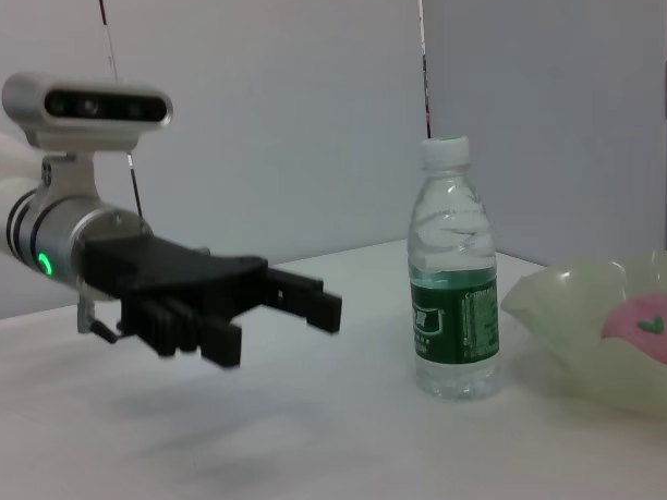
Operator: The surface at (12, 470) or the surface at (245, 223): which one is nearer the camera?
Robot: the surface at (12, 470)
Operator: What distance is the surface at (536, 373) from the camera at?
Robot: 48.3 cm
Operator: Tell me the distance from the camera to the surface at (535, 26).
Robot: 67.7 cm
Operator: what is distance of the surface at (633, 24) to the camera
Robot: 56.6 cm
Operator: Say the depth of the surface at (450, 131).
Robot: 85.9 cm
